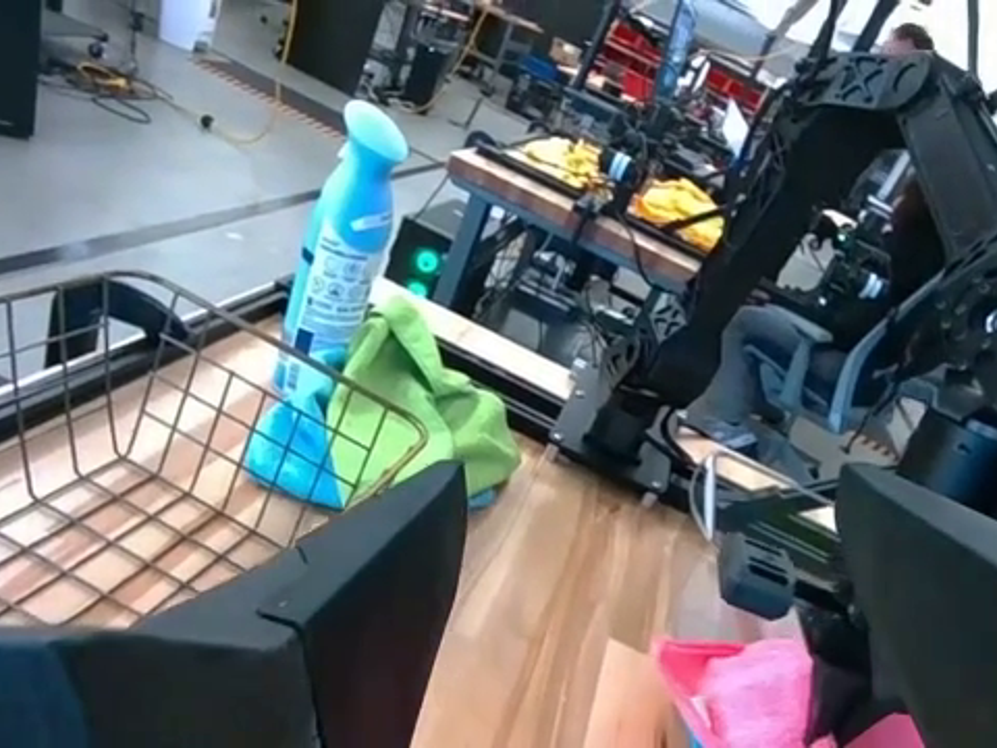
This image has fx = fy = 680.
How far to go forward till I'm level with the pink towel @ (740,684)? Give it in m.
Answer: 0.240 m.
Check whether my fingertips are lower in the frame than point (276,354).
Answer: Yes.
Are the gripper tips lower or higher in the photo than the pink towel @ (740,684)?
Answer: Higher.
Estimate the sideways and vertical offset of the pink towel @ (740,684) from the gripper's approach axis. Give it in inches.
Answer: 3.1 in right, 10.8 in down.
